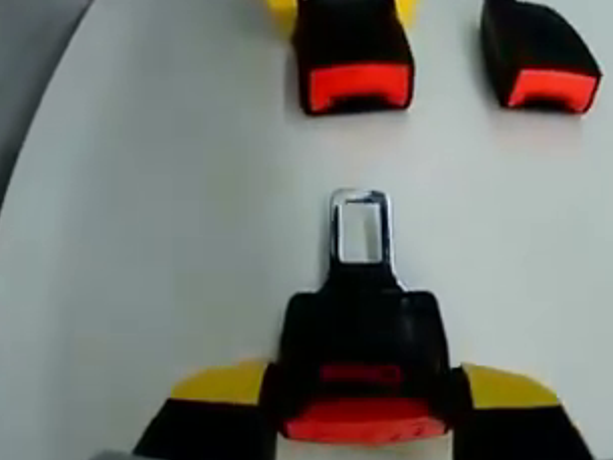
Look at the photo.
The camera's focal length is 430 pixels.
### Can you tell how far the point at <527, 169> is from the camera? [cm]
16.4 centimetres

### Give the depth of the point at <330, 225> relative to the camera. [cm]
16.1 centimetres

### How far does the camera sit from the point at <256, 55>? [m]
0.214 metres

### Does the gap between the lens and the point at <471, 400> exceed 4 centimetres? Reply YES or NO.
YES

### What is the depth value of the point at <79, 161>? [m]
0.190 metres

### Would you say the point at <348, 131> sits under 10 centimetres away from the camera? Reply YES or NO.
NO

